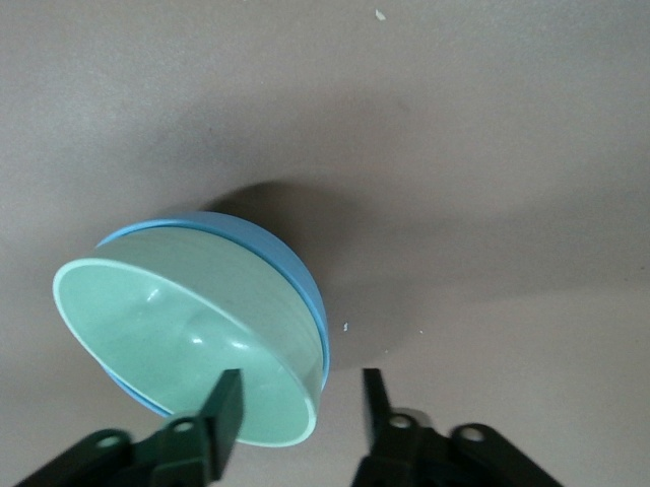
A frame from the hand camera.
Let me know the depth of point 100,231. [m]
I'd estimate 0.242 m.

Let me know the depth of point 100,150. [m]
I'd estimate 0.219 m.

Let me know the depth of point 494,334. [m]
I'd estimate 0.232 m.

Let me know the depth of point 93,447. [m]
I'd estimate 0.103 m.

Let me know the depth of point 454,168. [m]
I'd estimate 0.193 m.

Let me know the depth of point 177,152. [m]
I'd estimate 0.212 m.

